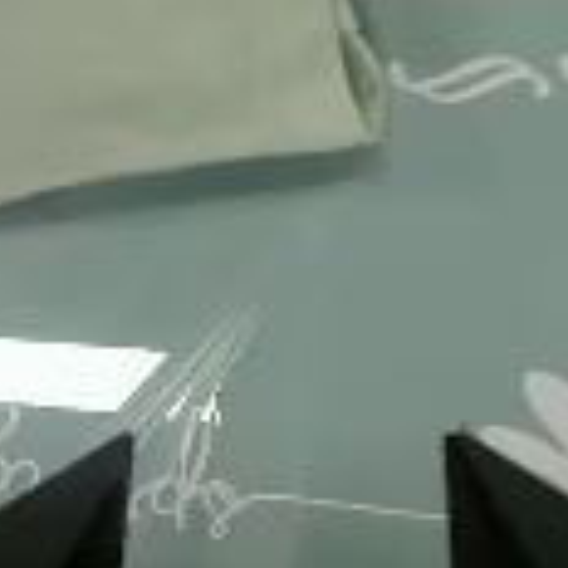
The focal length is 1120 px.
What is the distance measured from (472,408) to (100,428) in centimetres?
11.3

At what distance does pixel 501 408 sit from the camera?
10.48 inches

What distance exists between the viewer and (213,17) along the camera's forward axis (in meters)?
0.24

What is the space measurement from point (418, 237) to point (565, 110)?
4.5 cm

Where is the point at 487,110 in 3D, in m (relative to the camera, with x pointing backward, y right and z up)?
(-0.230, 0.042, 0.036)

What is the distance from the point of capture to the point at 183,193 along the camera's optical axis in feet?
0.89

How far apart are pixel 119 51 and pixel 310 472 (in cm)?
12.1

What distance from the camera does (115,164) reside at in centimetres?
27.4

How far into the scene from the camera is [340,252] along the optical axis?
262 millimetres

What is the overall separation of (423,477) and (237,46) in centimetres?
11.8

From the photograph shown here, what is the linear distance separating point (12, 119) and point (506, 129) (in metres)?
0.12

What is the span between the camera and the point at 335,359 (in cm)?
27.9

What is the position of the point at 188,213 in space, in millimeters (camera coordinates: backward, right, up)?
(-273, -23, 17)

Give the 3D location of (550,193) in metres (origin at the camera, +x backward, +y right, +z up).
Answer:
(-0.234, 0.056, 0.019)

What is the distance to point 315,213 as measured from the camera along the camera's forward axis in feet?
0.85

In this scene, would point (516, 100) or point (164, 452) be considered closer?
point (516, 100)

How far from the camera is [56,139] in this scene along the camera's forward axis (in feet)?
0.91

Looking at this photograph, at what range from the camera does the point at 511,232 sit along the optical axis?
0.795 ft

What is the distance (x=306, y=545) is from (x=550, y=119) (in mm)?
147
